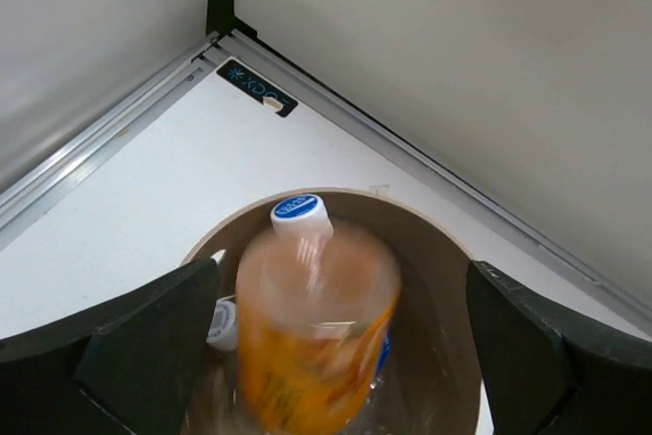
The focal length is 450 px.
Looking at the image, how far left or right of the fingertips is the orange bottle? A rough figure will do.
16 mm left
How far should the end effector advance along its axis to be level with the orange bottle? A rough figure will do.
45 mm
